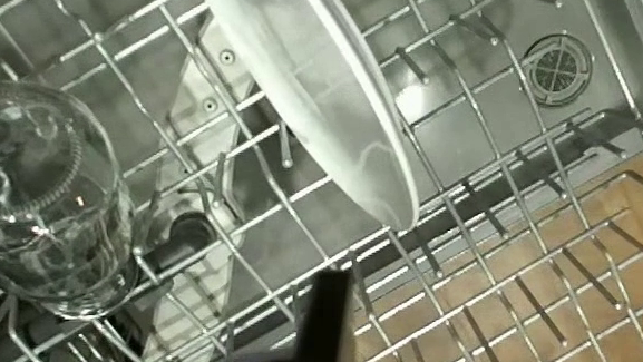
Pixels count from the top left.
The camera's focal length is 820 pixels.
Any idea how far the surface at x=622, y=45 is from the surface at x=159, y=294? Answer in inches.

24.2

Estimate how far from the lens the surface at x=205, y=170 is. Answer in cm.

49.0

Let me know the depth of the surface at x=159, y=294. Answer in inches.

18.6

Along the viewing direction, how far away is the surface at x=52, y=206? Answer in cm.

33.5

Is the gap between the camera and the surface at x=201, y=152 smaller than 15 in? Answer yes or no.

no

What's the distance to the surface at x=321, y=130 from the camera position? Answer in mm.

444

